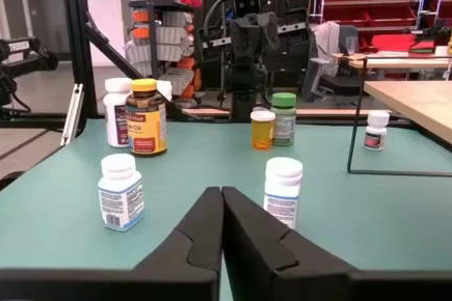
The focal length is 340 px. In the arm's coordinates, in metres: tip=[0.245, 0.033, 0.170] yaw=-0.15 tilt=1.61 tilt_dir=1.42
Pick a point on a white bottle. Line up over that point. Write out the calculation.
White bottle: at (121, 183)
Going straight down, the gripper lands: below the image
Gap right in the image ≈ -0.091 m
Gap up in the image ≈ 0.251 m
Image right, in the arm's axes = (cos(yaw), sin(yaw)) = (cos(-0.15), sin(-0.15)) = (0.989, -0.149)
Image up, in the arm's axes = (-sin(yaw), cos(yaw)) = (0.149, 0.989)
Move = gap right · image right + gap up · image up = -0.091 · (0.989, -0.149) + 0.251 · (0.149, 0.989) = (-0.053, 0.262) m
Goal = tip + move = (0.245, 0.033) + (-0.053, 0.262) = (0.192, 0.295) m
Length of the move = √((-0.053)² + 0.262²) = 0.267 m
Already lined up (within 0.02 m)? 0.267 ≥ 0.02, so no
